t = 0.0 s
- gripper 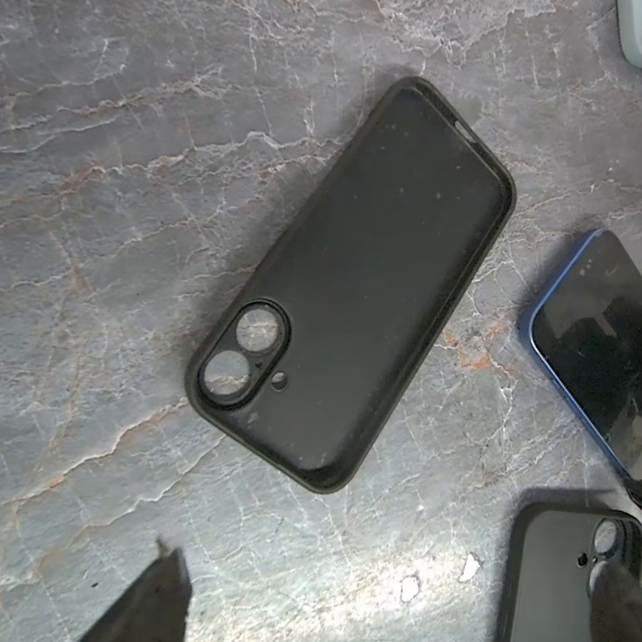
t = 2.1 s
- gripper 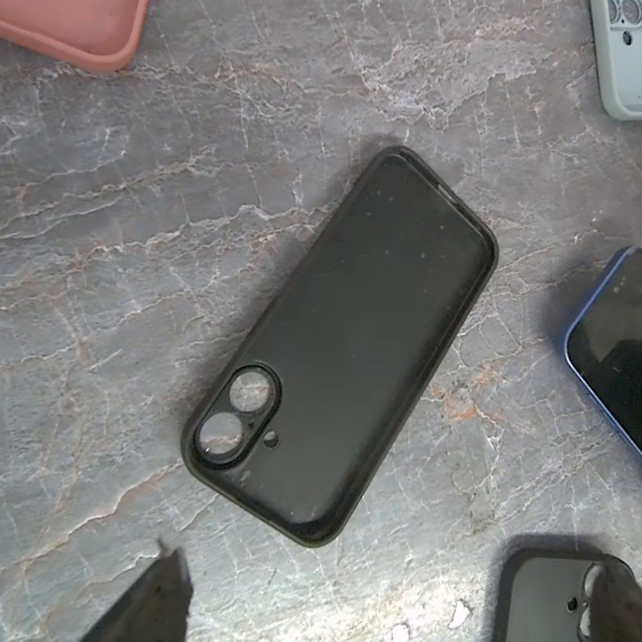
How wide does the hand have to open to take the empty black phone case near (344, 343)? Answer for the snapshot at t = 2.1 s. The real width of the empty black phone case near (344, 343) is roughly 7.7cm.
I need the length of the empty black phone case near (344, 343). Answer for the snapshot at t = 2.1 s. In real life, the empty black phone case near (344, 343) is about 15.4cm long.
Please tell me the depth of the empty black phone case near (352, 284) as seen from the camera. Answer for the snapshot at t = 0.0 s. The estimated depth of the empty black phone case near (352, 284) from the camera is 21.6cm.
